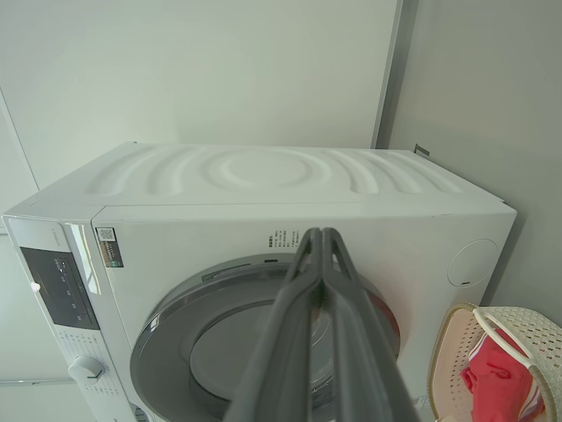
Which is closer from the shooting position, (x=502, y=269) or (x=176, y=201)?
(x=176, y=201)

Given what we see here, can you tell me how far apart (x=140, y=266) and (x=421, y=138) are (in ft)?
1.858

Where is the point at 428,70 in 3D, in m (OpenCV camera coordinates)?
(0.300, -0.286, 0.554)

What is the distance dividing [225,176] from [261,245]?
0.132 meters

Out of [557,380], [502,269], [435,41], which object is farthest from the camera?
[435,41]

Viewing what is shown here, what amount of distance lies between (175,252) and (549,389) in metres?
0.412

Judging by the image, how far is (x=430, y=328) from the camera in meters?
0.441

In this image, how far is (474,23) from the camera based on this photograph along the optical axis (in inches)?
17.14

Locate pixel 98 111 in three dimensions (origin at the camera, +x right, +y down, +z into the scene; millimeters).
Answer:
(-394, -217, 655)

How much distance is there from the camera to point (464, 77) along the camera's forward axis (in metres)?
0.458

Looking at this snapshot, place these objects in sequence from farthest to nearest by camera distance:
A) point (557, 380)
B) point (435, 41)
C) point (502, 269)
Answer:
point (435, 41)
point (502, 269)
point (557, 380)

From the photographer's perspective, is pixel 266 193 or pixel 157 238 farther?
pixel 266 193

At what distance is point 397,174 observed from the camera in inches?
17.41

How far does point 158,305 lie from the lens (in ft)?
1.160

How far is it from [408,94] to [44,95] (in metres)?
0.787

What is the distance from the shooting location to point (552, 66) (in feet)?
1.020

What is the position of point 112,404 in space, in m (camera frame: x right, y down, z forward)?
(-0.253, 0.292, 0.449)

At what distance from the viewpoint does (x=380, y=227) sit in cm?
33.5

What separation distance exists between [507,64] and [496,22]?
0.259 feet

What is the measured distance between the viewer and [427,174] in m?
0.455

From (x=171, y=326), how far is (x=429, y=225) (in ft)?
1.079

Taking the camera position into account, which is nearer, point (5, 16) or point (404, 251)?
point (404, 251)

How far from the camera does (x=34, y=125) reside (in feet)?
2.155
